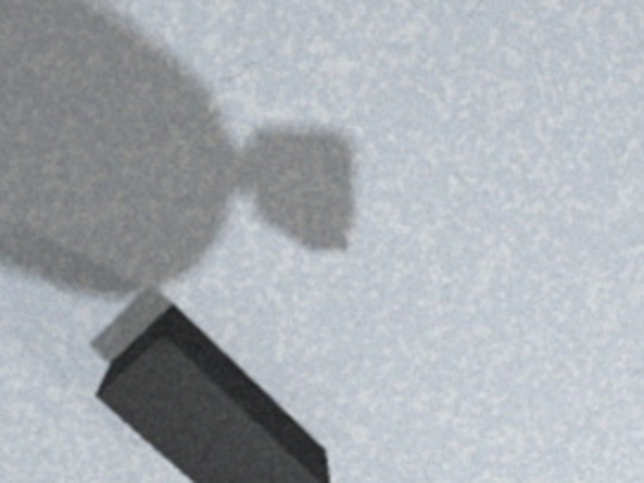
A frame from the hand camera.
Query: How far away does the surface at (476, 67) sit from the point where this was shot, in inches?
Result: 9.7 inches
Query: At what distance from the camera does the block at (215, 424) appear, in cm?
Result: 24.2 centimeters
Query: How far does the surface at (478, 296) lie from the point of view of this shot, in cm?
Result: 26.8 centimeters
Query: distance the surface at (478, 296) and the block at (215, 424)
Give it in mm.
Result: 108 millimeters
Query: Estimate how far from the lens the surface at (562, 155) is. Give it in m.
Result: 0.257 meters
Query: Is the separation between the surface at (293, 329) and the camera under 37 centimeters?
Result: yes
